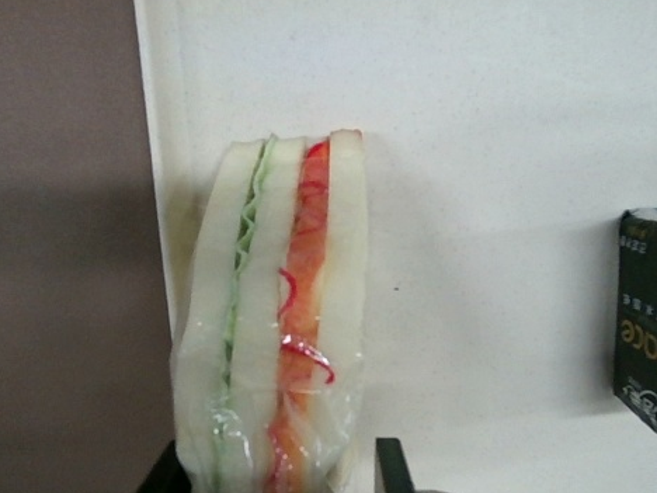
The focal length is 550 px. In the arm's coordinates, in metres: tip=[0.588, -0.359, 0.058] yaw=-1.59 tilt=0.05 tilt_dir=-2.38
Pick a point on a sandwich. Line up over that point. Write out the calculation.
Sandwich: pixel (285, 347)
Spot straight below the gripper: (317, 458)
Error right in the picture ≈ -0.006 m
Error up in the picture ≈ 0.041 m
Picture right, in the arm's axes = (cos(yaw), sin(yaw)) = (cos(-1.59), sin(-1.59)) = (-0.019, -1.000)
Picture up, in the arm's axes = (-sin(yaw), cos(yaw)) = (1.000, -0.019)
Move = error right × picture right + error up × picture up = -0.006 × (-0.019, -1.000) + 0.041 × (1.000, -0.019) = (0.041, 0.005) m
Goal = tip + move = (0.588, -0.359) + (0.041, 0.005) = (0.629, -0.354) m
Length of the move = √(0.041² + 0.005²) = 0.041 m
Lined up before moving (within 0.02 m)? 0.041 ≥ 0.02, so no
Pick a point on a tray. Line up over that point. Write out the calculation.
Tray: pixel (536, 108)
Spot straight below the gripper: (317, 458)
Error right in the picture ≈ 0.079 m
Error up in the picture ≈ 0.106 m
Picture right, in the arm's axes = (cos(yaw), sin(yaw)) = (cos(-1.59), sin(-1.59)) = (-0.019, -1.000)
Picture up, in the arm's axes = (-sin(yaw), cos(yaw)) = (1.000, -0.019)
Move = error right × picture right + error up × picture up = 0.079 × (-0.019, -1.000) + 0.106 × (1.000, -0.019) = (0.104, -0.081) m
Goal = tip + move = (0.588, -0.359) + (0.104, -0.081) = (0.692, -0.440) m
Length of the move = √(0.104² + (-0.081)²) = 0.132 m
Lined up before moving (within 0.02 m)? 0.132 ≥ 0.02, so no
